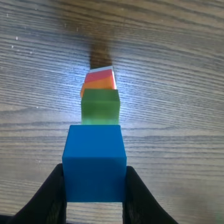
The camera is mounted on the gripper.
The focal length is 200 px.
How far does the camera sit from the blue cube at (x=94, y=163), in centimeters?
8.0 centimeters

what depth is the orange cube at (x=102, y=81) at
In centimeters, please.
17.5 centimeters

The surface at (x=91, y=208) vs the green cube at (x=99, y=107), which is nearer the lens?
the green cube at (x=99, y=107)

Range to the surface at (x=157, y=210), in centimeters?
6.2 centimeters

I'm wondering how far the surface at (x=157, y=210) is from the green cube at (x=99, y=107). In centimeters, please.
7.1 centimeters

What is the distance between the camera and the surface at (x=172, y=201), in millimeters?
315 millimeters

